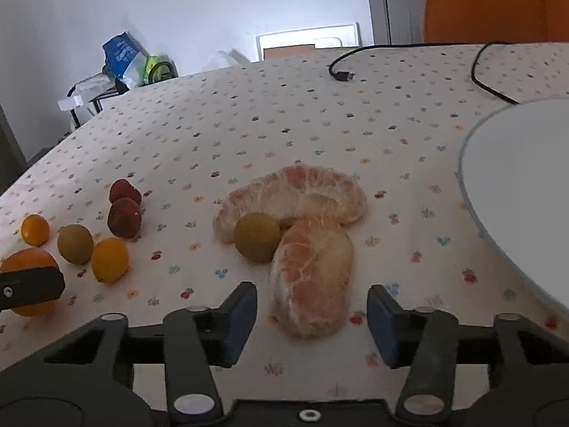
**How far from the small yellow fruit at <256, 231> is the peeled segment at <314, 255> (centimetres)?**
Just about 4.0 cm.

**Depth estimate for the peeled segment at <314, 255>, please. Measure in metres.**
Maybe 0.174 m.

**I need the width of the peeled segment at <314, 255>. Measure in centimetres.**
I'd put it at 3.6 cm.

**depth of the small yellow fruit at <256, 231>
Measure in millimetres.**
200 mm from the camera.

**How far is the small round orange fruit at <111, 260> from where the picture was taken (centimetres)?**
Roughly 20.4 cm.

